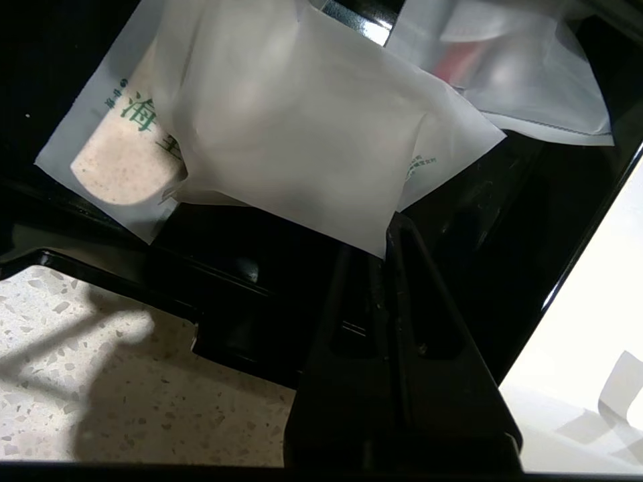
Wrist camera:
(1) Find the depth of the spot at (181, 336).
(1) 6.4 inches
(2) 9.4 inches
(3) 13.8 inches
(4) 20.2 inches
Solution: 1
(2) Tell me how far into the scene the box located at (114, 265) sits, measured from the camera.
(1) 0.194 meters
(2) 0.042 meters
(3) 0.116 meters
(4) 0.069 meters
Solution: 3
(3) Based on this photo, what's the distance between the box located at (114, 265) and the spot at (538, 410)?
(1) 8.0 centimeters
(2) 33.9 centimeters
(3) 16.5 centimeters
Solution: 2
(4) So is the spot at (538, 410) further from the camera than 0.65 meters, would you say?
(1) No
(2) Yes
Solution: 1
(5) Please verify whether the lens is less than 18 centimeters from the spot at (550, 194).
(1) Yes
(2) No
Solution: 1
